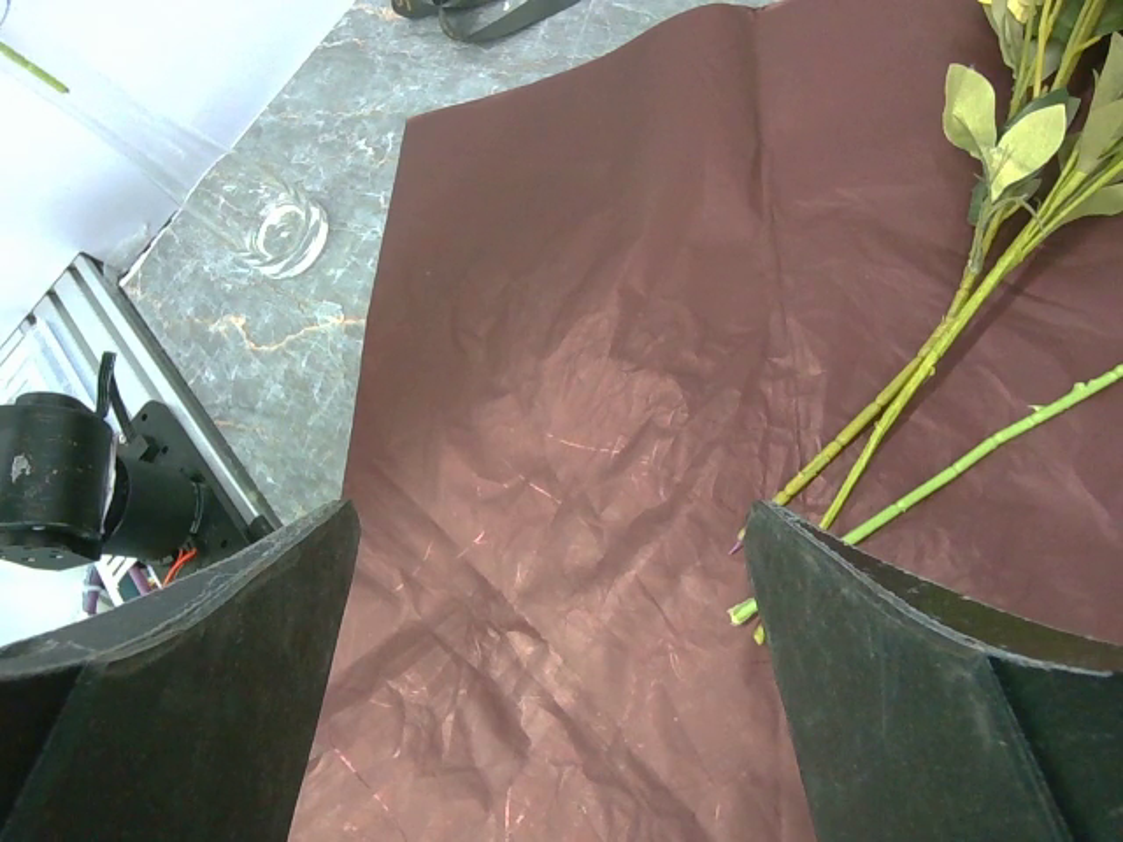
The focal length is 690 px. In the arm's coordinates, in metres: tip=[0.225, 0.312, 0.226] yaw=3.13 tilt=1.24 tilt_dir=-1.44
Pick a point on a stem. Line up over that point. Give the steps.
Stem: at (1081, 390)
Going straight down, the gripper lands at: (714, 599)
Offset right in the image ~ 0.167 m
Offset up in the image ~ 0.081 m
Image right, in the arm's axes = (cos(yaw), sin(yaw)) = (cos(3.13), sin(3.13)) = (-1.000, 0.012)
Image up, in the arm's axes = (-sin(yaw), cos(yaw)) = (-0.012, -1.000)
Move = offset right * image right + offset up * image up = 0.167 * (-1.000, 0.012) + 0.081 * (-0.012, -1.000) = (-0.168, -0.079) m
Target = tip + move = (0.225, 0.312) + (-0.168, -0.079) = (0.057, 0.233) m
Length of the move = sqrt((-0.168)**2 + (-0.079)**2) = 0.186 m
Already lined up (within 0.02 m)? 0.186 >= 0.02, so no
